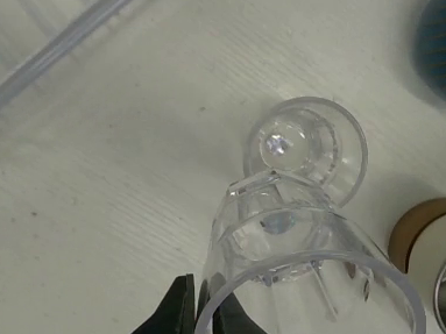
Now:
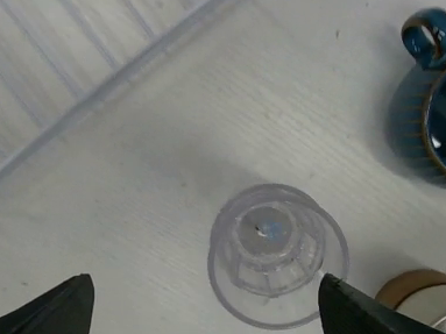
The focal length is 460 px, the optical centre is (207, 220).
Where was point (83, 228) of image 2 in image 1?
[96, 155]
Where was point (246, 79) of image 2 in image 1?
out of view
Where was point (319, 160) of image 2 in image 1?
[343, 82]
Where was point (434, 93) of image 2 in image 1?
out of view
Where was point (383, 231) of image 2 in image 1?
[405, 158]
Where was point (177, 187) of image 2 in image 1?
[195, 111]
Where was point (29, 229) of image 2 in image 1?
[39, 156]
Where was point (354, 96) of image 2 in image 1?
[381, 14]
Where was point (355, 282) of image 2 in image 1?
[374, 211]
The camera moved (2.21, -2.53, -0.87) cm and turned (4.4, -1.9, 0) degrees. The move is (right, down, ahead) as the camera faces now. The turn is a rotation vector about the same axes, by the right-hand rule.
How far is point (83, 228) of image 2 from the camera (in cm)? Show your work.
Match in image 1: (96, 155)
Lens distortion: small
With the camera's turn undone = (96, 155) rotated by (-4.4, 1.9, 0) degrees = (113, 191)
Disparity in y = 191 − 228 = -37 px
Pixels from centre = 191 − 220 = -29 px
Depth = (focal length × move down − pixels from centre × move ahead) ÷ disparity = (460 × (-2.53) − (-29) × (-0.87)) ÷ (-37) = (-1163.8 − 25.23) ÷ (-37) = -1189.03 ÷ (-37) = 32.1 cm
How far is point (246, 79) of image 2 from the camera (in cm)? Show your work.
Match in image 1: out of view, so can't triangulate
Depth ≈ 29.4 cm
